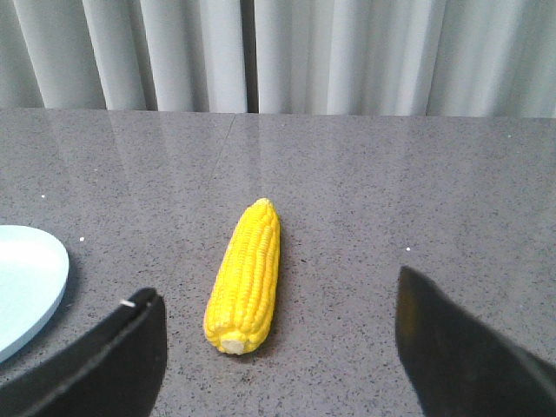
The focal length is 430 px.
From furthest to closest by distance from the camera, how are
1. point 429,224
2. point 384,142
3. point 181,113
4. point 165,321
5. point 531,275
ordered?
point 181,113 → point 384,142 → point 429,224 → point 531,275 → point 165,321

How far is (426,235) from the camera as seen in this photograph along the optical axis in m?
0.45

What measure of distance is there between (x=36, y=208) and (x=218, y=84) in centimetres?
34.1

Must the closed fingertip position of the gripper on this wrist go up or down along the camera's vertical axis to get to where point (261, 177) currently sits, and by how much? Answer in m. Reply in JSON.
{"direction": "up", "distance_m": 0.059}

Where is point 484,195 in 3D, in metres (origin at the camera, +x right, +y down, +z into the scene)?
(0.245, -0.004, 0.505)

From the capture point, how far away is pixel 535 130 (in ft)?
2.11

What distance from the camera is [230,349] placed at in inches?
12.36

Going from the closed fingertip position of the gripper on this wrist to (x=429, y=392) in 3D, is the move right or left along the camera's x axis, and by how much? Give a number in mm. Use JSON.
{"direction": "right", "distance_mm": 32}

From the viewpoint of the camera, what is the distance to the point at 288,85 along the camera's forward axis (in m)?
0.71

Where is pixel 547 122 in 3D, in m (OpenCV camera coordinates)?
(0.422, -0.118, 0.668)

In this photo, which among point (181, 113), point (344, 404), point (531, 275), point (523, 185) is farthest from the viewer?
point (181, 113)

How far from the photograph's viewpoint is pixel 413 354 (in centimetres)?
10.6

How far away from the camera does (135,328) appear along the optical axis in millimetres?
94

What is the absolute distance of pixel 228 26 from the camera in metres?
0.65

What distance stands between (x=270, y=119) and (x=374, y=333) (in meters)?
0.43

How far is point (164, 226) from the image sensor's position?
18.31 inches

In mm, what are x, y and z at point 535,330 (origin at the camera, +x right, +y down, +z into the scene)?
(209, 106, 346)

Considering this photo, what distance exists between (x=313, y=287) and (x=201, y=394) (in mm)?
134

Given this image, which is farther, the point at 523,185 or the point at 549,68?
the point at 549,68

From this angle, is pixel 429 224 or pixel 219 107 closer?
pixel 429 224

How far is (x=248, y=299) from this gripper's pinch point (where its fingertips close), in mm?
210

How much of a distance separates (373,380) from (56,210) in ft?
1.26

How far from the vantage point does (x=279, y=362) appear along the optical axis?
32.5 centimetres

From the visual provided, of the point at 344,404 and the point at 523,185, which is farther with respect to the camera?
the point at 523,185

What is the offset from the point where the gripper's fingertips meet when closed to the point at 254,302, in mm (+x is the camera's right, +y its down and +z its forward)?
(-18, 46, 203)

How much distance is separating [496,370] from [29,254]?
0.44 m

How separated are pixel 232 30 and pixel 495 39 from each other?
15.19 inches
